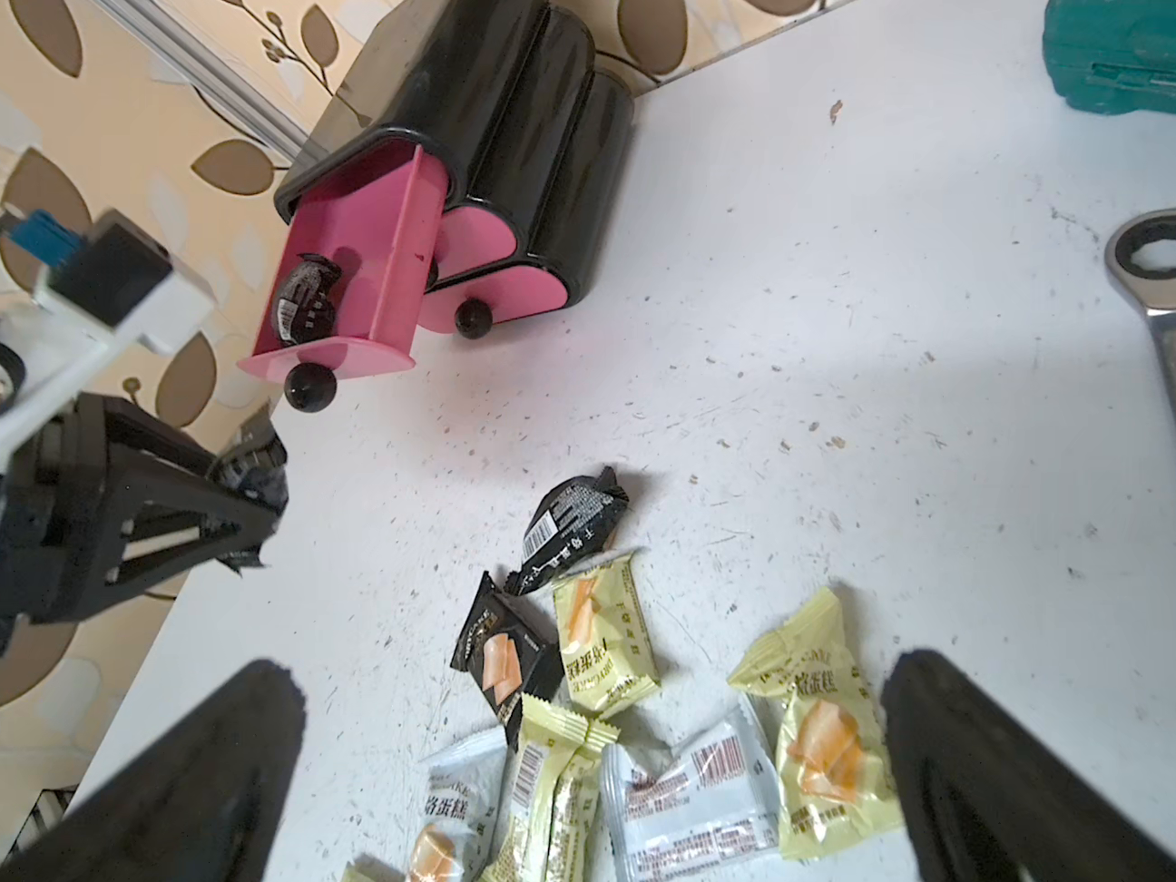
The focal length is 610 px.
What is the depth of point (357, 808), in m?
0.365
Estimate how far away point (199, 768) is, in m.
0.079
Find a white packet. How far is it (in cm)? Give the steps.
Position in the image: (465, 771)
Edge pixels: (422, 810), (491, 824)
Apparent size = √((491 − 422)² + (824 − 810)²) = 70 px
Physical size ≈ 3.4 cm
Depth = focal length × physical size / apparent size = 610 × 3.4 / 70 = 29.6 cm
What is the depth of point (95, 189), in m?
0.687
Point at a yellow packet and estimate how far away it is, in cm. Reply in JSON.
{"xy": [798, 669], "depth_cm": 22.6}
